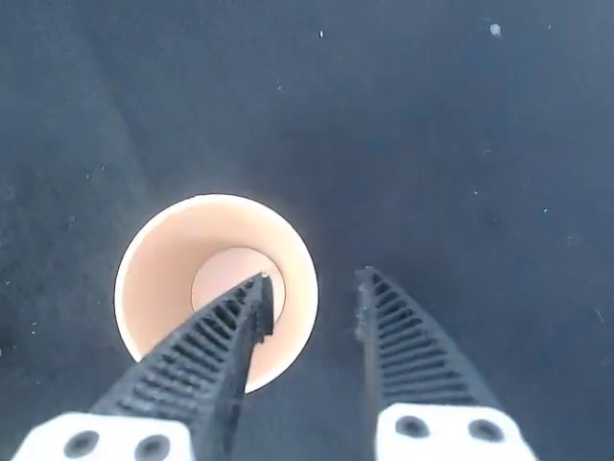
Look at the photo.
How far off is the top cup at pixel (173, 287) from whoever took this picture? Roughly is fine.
About 23 cm from the camera.
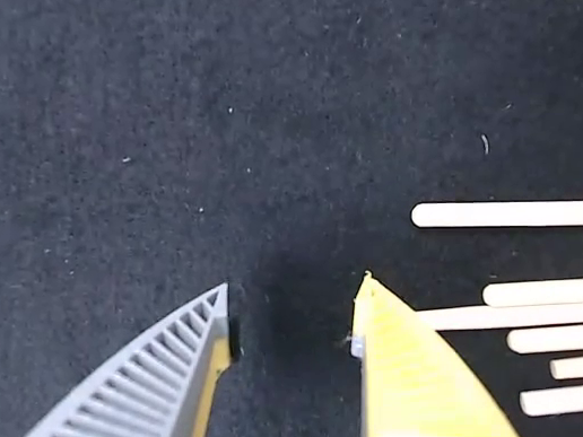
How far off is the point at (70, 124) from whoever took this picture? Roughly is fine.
About 14 cm from the camera.
